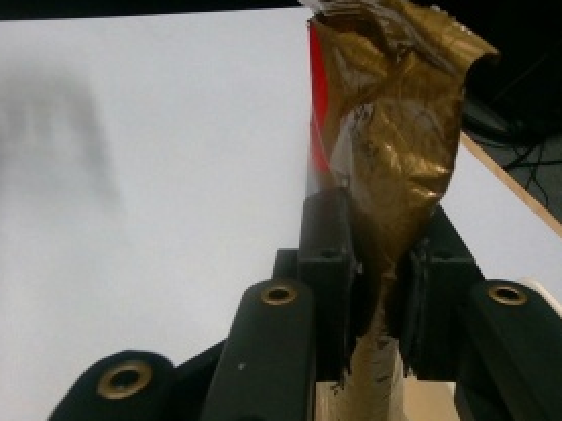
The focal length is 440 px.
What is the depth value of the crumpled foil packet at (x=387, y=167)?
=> 8.0 centimeters
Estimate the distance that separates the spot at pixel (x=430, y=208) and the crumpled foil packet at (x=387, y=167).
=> 1.1 centimeters
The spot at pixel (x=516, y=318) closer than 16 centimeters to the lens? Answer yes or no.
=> yes
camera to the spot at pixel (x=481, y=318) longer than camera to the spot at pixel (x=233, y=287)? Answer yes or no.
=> no
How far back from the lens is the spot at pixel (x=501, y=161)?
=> 148.0 centimeters
